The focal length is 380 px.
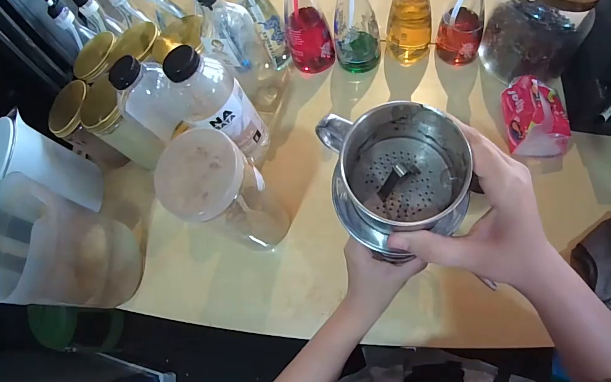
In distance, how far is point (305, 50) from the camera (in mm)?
550

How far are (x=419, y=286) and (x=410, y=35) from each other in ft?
1.197

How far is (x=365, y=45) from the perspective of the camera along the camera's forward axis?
53.4 centimetres

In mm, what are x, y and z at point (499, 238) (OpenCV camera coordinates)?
(120, 29, 212)

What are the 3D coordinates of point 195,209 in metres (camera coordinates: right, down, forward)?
(-0.103, 0.015, 0.342)

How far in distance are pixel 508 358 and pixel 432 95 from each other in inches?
18.22

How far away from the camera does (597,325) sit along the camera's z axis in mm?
234

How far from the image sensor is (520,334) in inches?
16.75

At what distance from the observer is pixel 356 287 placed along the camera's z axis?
418 millimetres

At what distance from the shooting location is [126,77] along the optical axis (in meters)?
0.404

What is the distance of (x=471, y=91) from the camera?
0.541m

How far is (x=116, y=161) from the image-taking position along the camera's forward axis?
63.4 centimetres

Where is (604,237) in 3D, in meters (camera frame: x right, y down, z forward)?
(0.421, 0.060, 0.415)

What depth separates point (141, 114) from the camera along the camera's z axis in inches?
18.59

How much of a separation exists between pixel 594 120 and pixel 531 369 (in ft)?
1.414

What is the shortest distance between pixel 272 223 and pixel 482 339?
328 millimetres
